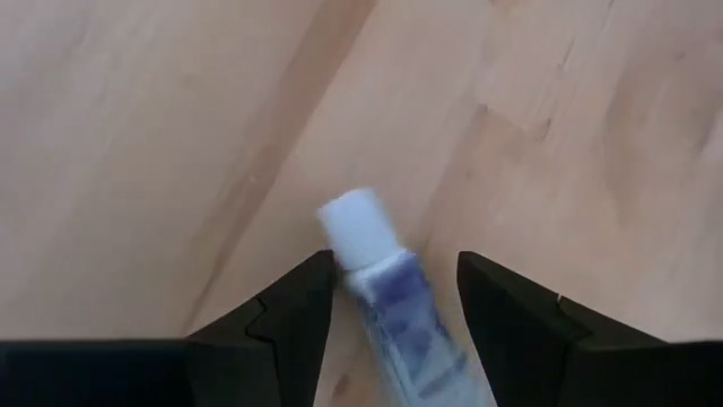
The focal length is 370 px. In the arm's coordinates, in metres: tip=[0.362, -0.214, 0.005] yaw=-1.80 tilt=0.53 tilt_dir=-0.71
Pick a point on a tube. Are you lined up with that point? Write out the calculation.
Tube: at (390, 305)
Going straight down, the gripper lands at: (398, 270)
Error right in the picture ≈ -0.005 m
Error up in the picture ≈ -0.009 m
Picture right, in the arm's axes = (cos(yaw), sin(yaw)) = (cos(-1.80), sin(-1.80)) = (-0.227, -0.974)
Picture up, in the arm's axes = (-sin(yaw), cos(yaw)) = (0.974, -0.227)
Move = error right × picture right + error up × picture up = -0.005 × (-0.227, -0.974) + (-0.009) × (0.974, -0.227) = (-0.008, 0.007) m
New position = tip + move = (0.362, -0.214) + (-0.008, 0.007) = (0.354, -0.207) m
Distance to move = √((-0.008)² + 0.007²) = 0.011 m
Lined up (within 0.02 m)? 0.011 < 0.02, so yes
